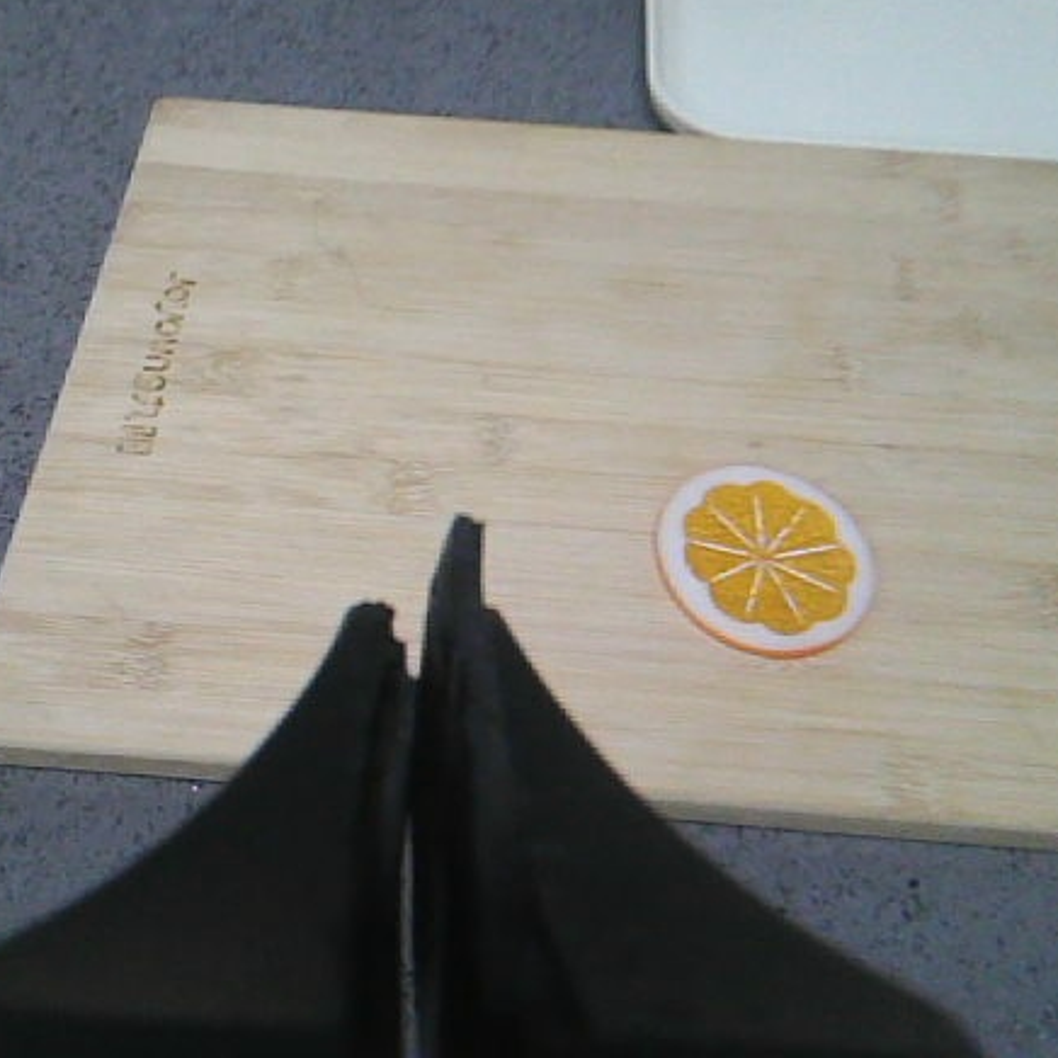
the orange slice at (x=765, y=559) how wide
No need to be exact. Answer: About 6 cm
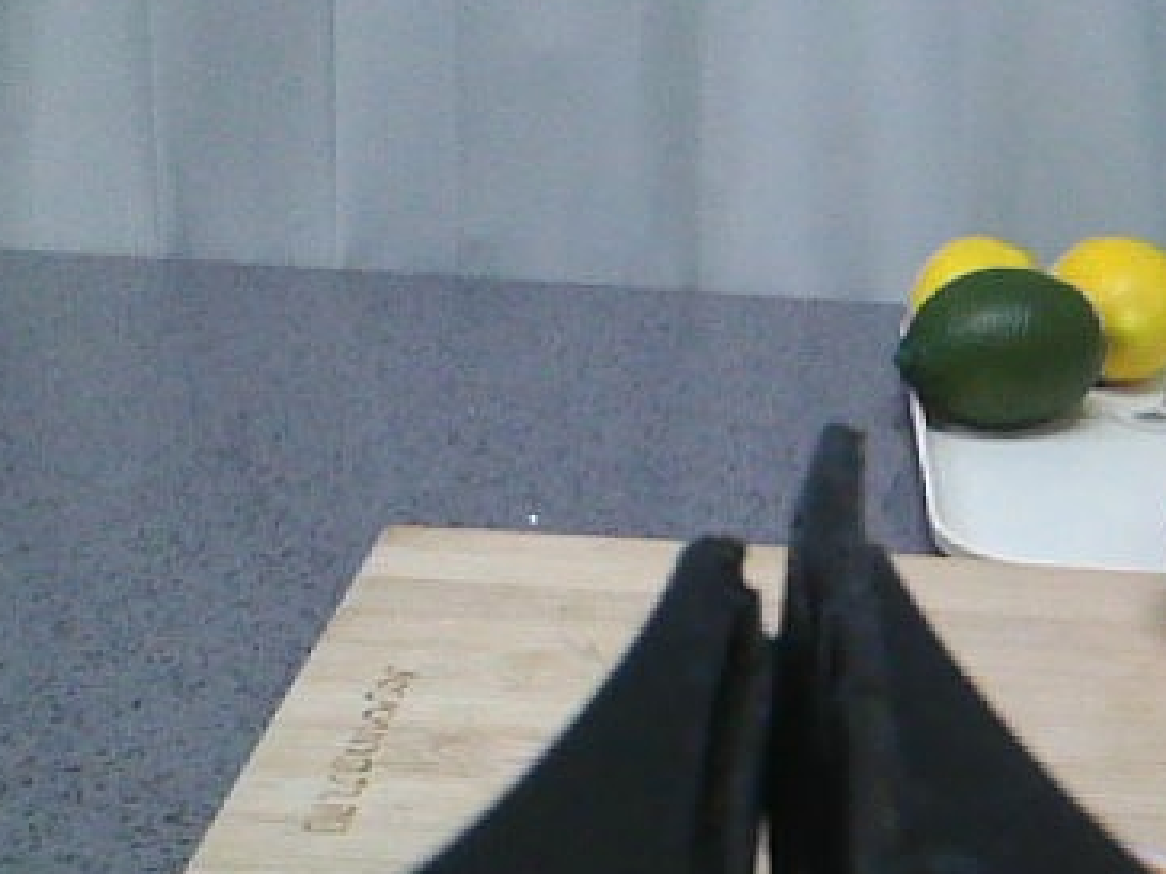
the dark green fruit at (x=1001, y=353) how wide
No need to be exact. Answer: About 8 cm
